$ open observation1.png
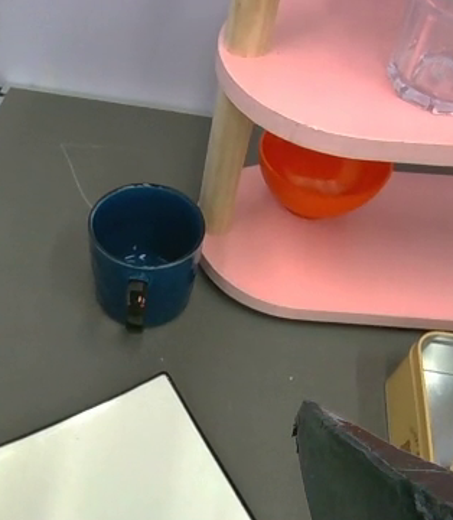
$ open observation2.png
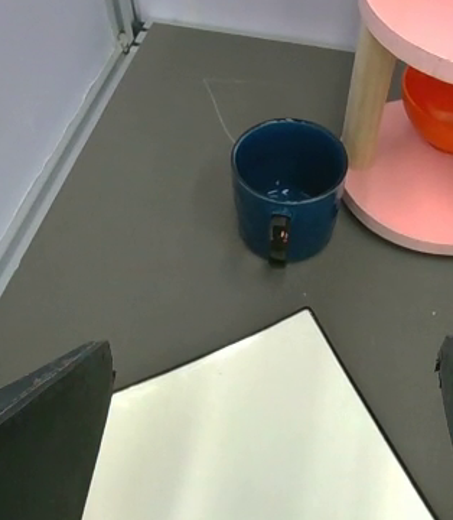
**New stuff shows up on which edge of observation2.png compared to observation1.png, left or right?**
Left

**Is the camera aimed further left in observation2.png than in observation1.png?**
Yes

